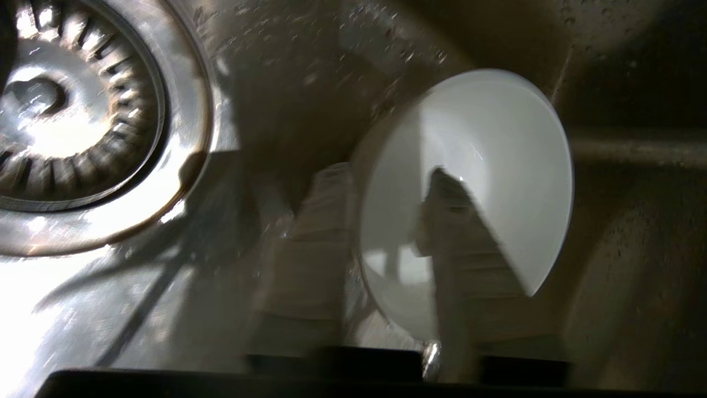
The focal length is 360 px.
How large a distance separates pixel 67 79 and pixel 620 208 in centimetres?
24.6

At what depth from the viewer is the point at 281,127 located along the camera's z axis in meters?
0.153

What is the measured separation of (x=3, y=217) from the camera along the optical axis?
11.9 centimetres

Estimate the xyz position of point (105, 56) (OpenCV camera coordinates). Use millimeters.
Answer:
(-86, -50, 120)

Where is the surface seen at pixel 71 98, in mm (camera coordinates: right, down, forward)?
(-97, -35, 120)

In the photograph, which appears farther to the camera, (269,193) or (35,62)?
(269,193)

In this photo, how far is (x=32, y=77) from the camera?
11.2cm

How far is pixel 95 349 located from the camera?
140 mm

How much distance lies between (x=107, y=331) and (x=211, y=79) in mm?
109

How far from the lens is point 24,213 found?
12.2 cm

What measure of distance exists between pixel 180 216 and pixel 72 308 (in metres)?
0.051

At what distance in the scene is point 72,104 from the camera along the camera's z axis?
0.394 ft

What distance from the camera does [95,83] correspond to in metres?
0.121

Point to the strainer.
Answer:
[54,110]

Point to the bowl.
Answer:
(496,154)

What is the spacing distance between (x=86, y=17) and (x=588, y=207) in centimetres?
23.6

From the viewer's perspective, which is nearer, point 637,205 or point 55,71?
point 55,71

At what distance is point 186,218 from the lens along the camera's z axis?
0.146 meters
